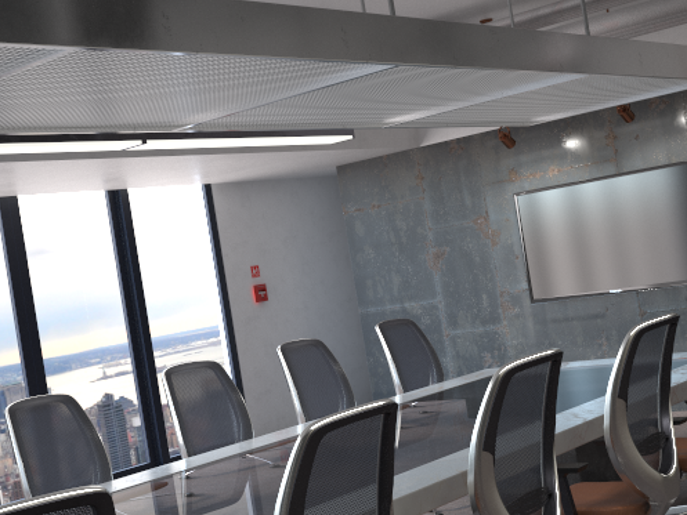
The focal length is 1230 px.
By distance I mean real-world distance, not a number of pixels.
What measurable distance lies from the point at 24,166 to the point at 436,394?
3.14 meters

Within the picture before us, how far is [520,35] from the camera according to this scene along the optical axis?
556 cm

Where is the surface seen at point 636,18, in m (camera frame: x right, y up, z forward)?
(1.87, 1.53, 7.88)

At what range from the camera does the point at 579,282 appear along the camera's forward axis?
33.3ft

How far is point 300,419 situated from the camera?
6982 millimetres

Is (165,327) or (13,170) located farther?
(165,327)

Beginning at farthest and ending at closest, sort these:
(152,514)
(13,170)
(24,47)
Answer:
(13,170) → (152,514) → (24,47)

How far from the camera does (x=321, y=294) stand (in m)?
12.7

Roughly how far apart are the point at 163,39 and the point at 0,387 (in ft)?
21.3

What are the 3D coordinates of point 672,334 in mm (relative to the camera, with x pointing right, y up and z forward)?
(1311, -309, 4909)

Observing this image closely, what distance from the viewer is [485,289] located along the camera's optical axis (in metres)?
10.9

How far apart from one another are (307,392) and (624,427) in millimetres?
2714

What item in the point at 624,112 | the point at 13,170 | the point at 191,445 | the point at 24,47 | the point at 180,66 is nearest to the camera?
the point at 24,47

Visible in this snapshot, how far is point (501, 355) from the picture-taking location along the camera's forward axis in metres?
10.8

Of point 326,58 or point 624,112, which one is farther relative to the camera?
point 624,112

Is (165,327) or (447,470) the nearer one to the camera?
(447,470)

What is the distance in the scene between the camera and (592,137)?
33.1ft

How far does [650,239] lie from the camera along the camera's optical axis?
9725 millimetres

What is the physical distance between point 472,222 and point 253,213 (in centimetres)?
236

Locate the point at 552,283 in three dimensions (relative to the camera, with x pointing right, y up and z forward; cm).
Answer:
(175, -22, 1031)

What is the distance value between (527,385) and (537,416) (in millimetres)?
171

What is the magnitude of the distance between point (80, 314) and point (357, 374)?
3.60 m

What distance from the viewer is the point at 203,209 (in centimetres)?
1163
